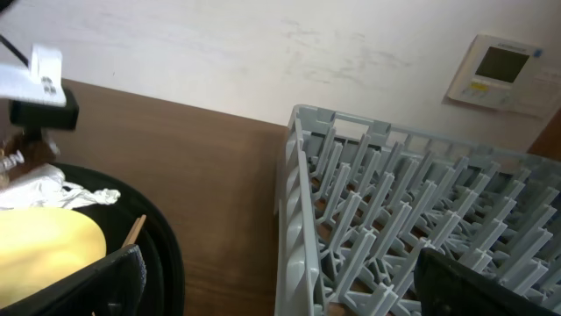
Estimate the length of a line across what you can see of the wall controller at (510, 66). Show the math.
True span ~ 13.0 cm
Endpoints: (501, 110), (516, 42)
Apparent span = sqrt((516 - 501)**2 + (110 - 42)**2) = 70 px
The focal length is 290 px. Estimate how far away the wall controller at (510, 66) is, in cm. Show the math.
Distance = focal length * true span / apparent span = 290 * 13.0 / 70 = 53.9 cm
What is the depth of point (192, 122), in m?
0.549
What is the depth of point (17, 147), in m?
0.272
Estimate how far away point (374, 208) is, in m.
0.350
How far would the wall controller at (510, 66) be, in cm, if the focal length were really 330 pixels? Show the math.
Distance = focal length * true span / apparent span = 330 * 13.0 / 70 = 61.3 cm
